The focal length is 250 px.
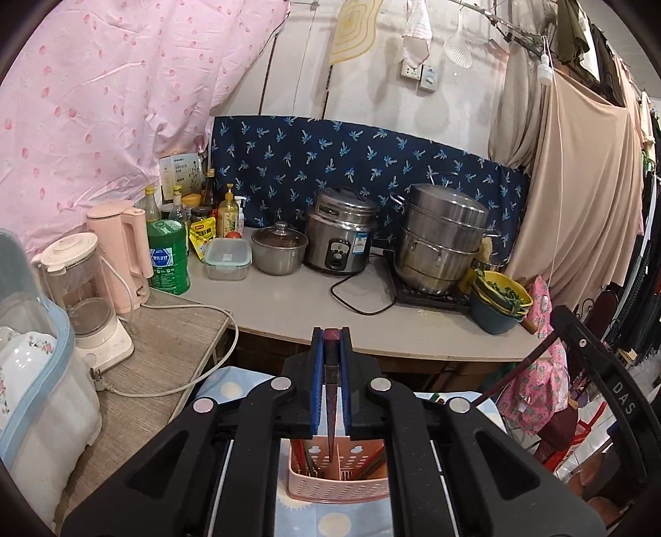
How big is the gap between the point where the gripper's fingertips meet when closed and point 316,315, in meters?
0.544

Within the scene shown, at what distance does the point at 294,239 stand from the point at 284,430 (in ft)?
2.491

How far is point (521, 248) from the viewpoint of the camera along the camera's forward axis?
91.0cm

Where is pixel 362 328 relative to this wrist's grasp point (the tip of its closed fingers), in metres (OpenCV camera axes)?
(0.081, 0.123, 0.523)

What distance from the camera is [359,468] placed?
0.295m

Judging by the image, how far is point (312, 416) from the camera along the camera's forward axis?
70mm

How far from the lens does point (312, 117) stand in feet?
3.167

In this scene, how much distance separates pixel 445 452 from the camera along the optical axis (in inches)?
2.22

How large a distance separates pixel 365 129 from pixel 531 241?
0.876 metres

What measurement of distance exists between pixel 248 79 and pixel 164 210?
69.7 centimetres

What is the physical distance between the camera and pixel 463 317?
0.782 metres

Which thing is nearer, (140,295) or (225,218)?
(140,295)

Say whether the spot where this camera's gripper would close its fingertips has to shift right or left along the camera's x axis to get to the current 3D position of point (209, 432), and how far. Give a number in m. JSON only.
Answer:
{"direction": "left", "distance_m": 0.035}

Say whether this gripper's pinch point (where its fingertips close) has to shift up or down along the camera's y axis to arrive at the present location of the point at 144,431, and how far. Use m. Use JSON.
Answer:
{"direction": "down", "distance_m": 0.220}

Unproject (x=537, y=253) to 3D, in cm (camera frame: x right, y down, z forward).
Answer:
(95.9, -6.9, 89.4)

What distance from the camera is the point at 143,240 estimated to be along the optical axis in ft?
1.380

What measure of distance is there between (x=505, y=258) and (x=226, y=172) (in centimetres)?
130.4

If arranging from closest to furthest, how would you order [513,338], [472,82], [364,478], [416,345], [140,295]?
[364,478] < [140,295] < [416,345] < [513,338] < [472,82]

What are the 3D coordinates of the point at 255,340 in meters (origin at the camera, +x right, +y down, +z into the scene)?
(-0.207, 0.195, 0.649)

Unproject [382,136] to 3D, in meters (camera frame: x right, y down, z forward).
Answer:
(0.200, -0.517, 0.891)

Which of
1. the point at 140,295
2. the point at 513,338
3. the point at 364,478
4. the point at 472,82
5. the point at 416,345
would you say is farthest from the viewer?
the point at 472,82

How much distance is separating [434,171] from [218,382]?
1.040 meters

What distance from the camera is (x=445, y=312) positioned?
79.0 cm

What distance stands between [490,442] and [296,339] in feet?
1.832

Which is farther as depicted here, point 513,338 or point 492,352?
point 513,338

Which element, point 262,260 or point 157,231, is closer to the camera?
point 157,231

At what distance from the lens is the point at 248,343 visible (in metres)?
0.664
